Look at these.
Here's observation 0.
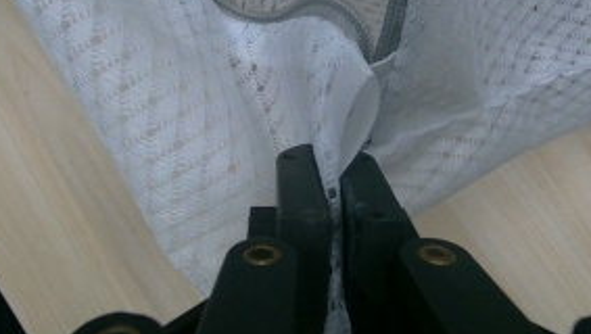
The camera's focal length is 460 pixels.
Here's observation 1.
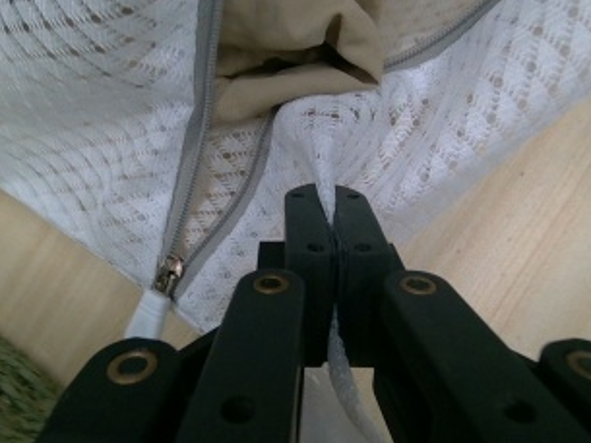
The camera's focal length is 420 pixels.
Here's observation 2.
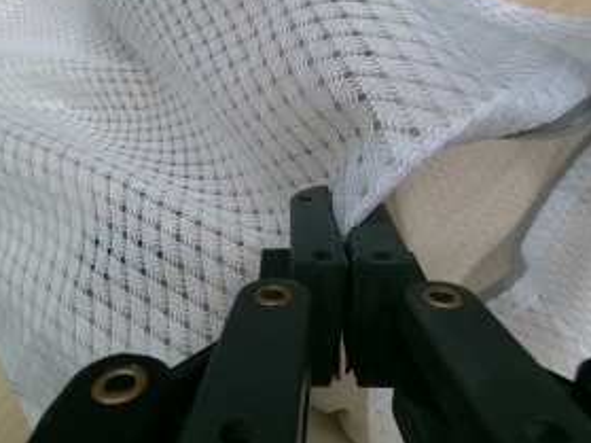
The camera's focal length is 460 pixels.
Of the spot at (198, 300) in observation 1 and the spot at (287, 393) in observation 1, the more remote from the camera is the spot at (198, 300) in observation 1.
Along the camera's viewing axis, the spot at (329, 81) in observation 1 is 136 mm out.
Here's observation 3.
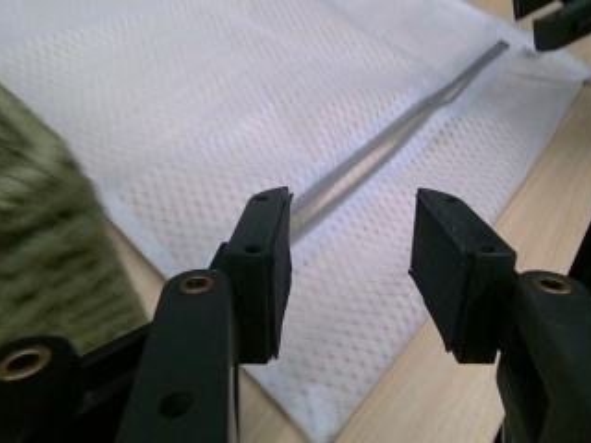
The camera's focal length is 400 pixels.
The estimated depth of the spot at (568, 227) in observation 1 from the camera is 142 mm.
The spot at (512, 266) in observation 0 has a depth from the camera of 204 mm.
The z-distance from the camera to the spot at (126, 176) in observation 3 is 233 mm.
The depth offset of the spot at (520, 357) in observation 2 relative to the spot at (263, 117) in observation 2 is -106 mm.
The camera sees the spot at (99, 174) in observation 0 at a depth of 208 mm.
